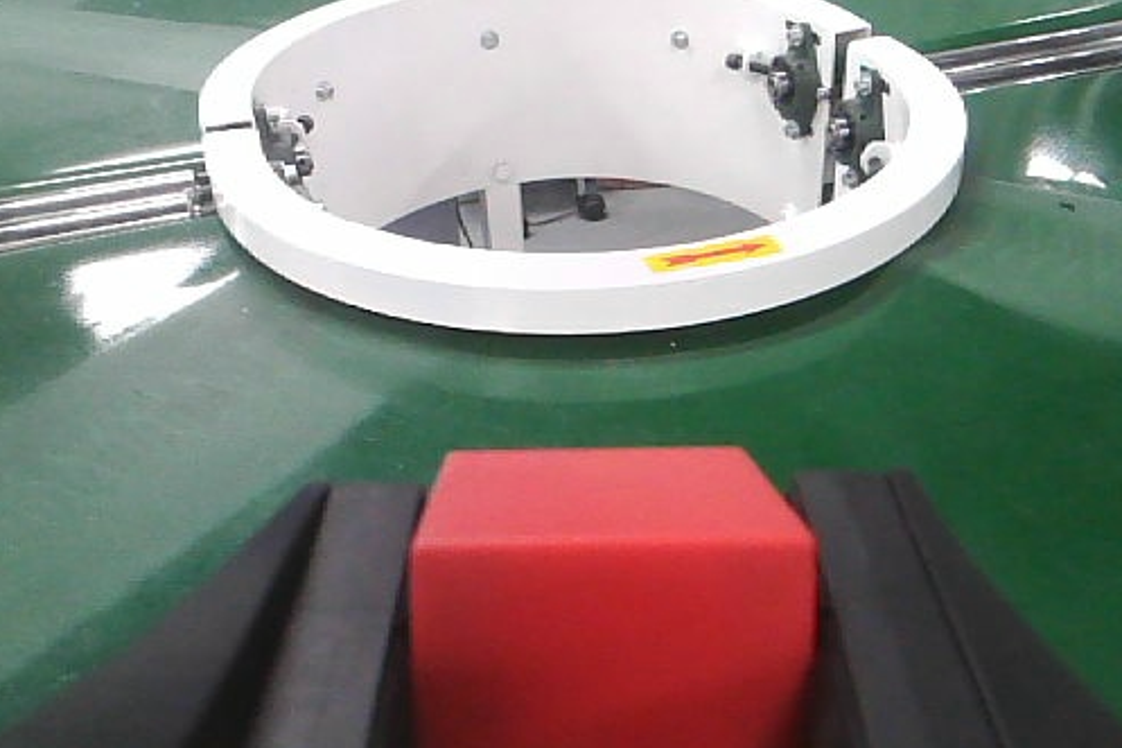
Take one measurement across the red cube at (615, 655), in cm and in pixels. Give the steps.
Physical size ≈ 3.6 cm
Edge pixels: (412, 655), (816, 655)
Size in the image = 816 - 412 = 404 px
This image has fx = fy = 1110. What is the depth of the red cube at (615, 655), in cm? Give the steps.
Depth = focal length * physical size / size in the image = 1110 * 3.6 / 404 = 9.9 cm
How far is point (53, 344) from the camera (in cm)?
66.2
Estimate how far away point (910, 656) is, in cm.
8.9
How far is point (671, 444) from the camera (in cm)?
56.7
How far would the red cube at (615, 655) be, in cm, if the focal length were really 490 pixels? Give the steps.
Depth = focal length * physical size / size in the image = 490 * 3.6 / 404 = 4.4 cm
